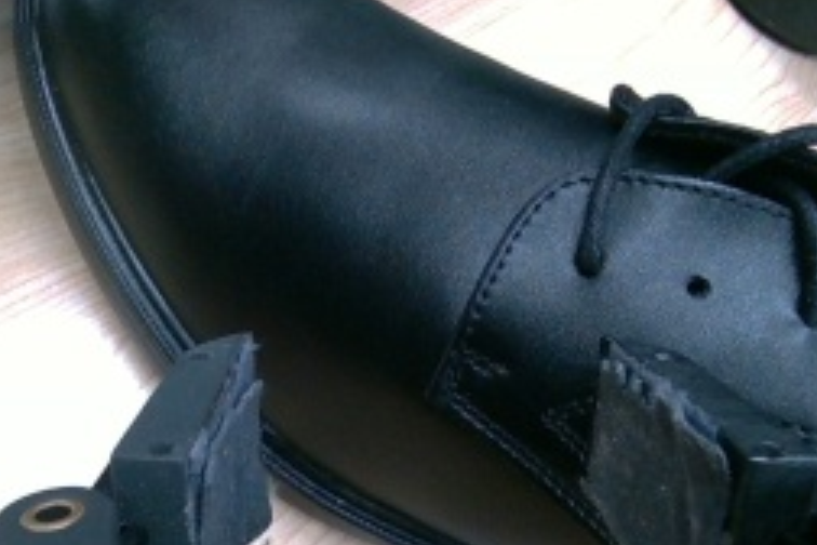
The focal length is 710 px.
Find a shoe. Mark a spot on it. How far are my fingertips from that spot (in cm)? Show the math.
Where the fingertips would meet: at (419, 392), depth ≈ 11.2 cm
Shoe: at (338, 193), depth ≈ 13.0 cm
Forward = object depth - fingertip depth = 13.0 - 11.2 = 1.8 cm
Right of the fingertips ≈ -1.3 cm
Down from the fingertips ≈ -3.7 cm
Distance = √(forward² + right² + down²) = √(1.8² + (-1.3)² + (-3.7)²) = 4.3 cm
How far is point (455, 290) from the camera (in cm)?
12.2
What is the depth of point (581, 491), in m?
0.104
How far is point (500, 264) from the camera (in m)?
0.119
